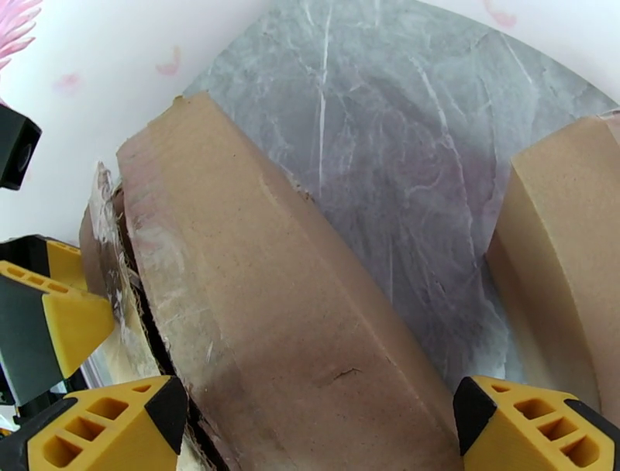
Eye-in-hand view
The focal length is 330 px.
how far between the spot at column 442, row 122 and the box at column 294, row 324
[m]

0.262 metres

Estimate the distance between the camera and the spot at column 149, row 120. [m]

0.506 metres

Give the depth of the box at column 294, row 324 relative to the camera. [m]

0.108 metres

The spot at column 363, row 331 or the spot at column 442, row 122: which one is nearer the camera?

the spot at column 363, row 331

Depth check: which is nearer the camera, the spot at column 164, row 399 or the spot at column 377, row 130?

the spot at column 164, row 399

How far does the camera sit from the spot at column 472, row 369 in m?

0.220 metres

